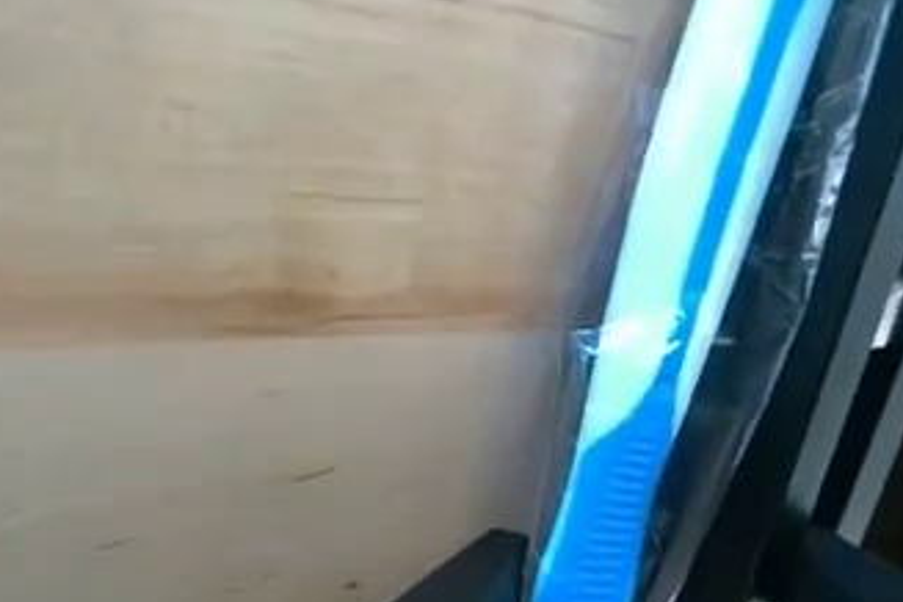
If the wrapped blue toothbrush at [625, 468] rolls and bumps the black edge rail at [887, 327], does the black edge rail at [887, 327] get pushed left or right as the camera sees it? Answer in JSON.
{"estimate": "right"}
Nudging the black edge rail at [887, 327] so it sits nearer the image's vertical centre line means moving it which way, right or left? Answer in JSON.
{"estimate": "left"}
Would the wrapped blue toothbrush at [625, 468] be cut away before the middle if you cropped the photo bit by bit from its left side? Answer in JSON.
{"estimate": "no"}
